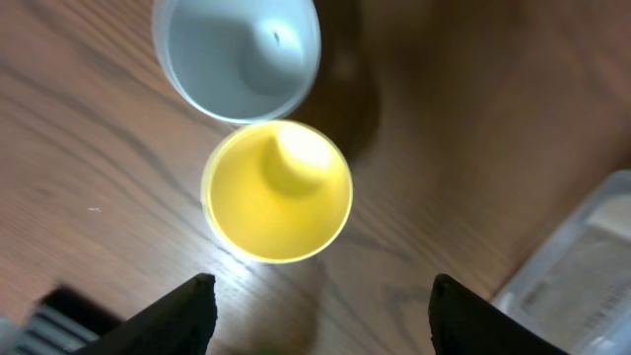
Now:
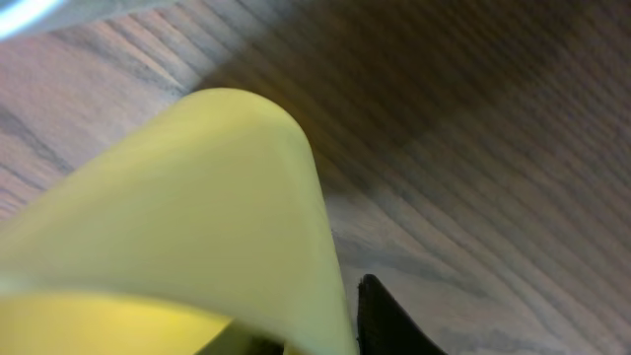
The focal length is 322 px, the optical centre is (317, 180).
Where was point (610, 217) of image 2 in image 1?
[457, 206]
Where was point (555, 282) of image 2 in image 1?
[441, 247]
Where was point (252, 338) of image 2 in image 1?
on the gripper
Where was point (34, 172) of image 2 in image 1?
[155, 189]
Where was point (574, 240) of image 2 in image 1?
[444, 220]
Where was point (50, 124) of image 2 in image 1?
[173, 162]
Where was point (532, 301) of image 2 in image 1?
[432, 260]
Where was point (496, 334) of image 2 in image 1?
[417, 286]
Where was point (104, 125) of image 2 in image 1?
[202, 163]
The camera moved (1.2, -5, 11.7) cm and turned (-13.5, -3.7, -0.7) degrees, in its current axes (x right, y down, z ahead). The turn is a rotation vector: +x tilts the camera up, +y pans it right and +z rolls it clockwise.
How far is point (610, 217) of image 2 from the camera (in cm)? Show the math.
Match in image 1: (457, 206)
Lens distortion: small
Without the rotation = (457, 206) rotated by (13.5, 3.7, 0.7) degrees = (484, 131)
Shift in x = 484 - 610 = -126 px
Pixels from centre = 484 - 317 = 167 px
Depth = (focal length × move right - pixels from centre × move ahead) / shift = (322 × 1.2 - 167 × 11.7) / (-126) = (386.4 - 1953.9) / (-126) = -1567.5 / (-126) = 12.4 cm
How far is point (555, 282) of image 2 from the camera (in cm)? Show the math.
Match in image 1: (441, 247)
Lens distortion: small
Without the rotation = (441, 247) rotated by (13.5, 3.7, 0.7) degrees = (462, 173)
Shift in y = 173 - 282 = -109 px
Pixels from centre = 173 - 180 = -7 px
Depth = (focal length × move down - pixels from centre × move ahead) / shift = (322 × (-5) - (-7) × 11.7) / (-109) = (-1610 - (-81.9)) / (-109) = -1528.1 / (-109) = 14.0 cm
